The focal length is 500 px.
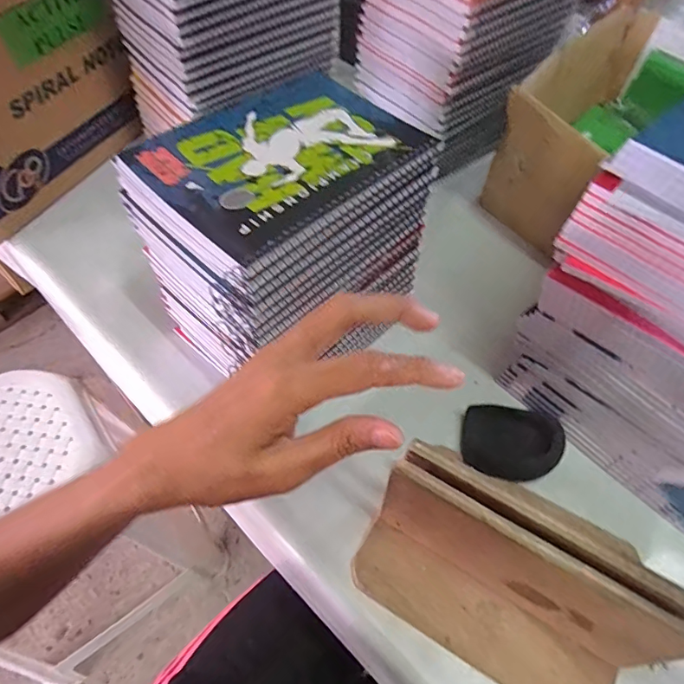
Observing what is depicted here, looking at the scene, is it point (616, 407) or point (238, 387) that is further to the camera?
point (616, 407)

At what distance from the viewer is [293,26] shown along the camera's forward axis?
0.517 m

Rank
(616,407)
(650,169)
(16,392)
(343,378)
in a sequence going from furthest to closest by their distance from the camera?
(16,392) > (616,407) > (650,169) > (343,378)

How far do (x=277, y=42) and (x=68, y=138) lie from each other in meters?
0.261

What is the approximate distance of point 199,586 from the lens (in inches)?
41.67

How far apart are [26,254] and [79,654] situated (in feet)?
2.461

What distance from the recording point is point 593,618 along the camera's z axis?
324 millimetres

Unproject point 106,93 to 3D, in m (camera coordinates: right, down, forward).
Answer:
(-0.280, -0.294, 0.589)

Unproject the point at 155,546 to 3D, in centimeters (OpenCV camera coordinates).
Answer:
(-40.6, 44.6, 108.1)

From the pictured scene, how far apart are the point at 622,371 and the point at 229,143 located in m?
0.350

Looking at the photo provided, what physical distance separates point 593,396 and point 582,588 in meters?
0.169

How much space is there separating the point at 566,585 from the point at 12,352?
146.5 centimetres

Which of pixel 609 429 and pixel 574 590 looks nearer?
pixel 574 590

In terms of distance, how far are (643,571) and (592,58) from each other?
54.9 centimetres

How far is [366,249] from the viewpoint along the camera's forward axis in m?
0.401

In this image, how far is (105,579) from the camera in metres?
1.045

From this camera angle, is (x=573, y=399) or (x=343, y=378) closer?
(x=343, y=378)

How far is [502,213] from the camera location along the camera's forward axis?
0.605 metres

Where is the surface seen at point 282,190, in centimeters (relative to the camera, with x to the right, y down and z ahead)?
(-4.2, -10.8, 35.2)

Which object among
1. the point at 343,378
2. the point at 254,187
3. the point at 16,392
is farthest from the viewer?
the point at 16,392

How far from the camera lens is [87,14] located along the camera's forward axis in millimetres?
532

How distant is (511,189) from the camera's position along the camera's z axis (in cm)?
57.2

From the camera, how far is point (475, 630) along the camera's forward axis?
0.371m
